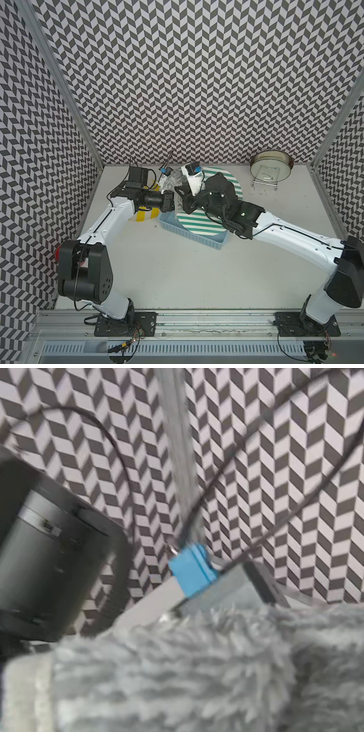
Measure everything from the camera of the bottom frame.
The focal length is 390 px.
- distance camera to the point at (27, 664): 6.5 cm
- spatial distance the point at (203, 722) to the point at (27, 664): 3.2 cm
- sensor-to-point at (79, 659) distance: 6.5 cm
